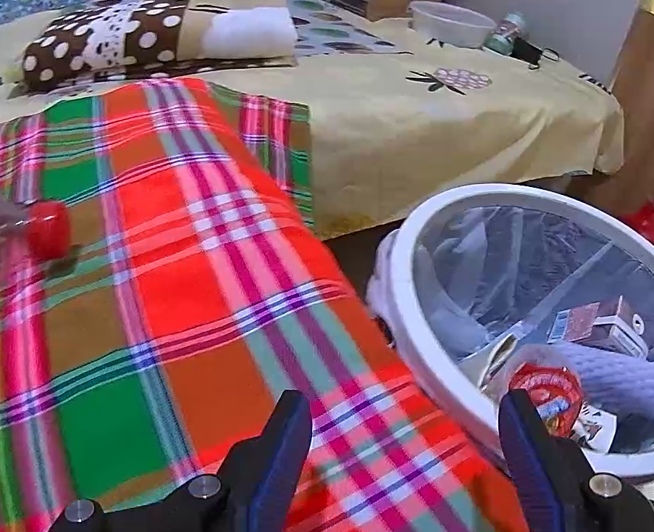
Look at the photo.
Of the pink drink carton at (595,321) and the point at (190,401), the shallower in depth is the point at (190,401).
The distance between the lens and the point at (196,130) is 32.9 centimetres.
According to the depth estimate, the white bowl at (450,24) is 94.9 centimetres from the camera.
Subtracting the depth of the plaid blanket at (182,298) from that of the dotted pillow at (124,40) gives 38.0 centimetres.
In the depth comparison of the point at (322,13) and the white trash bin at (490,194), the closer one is the white trash bin at (490,194).
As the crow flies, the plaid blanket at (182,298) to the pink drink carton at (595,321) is 27.1 centimetres.
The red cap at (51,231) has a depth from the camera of 19.5 centimetres.
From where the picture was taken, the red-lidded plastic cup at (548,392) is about 17.8 centimetres away.
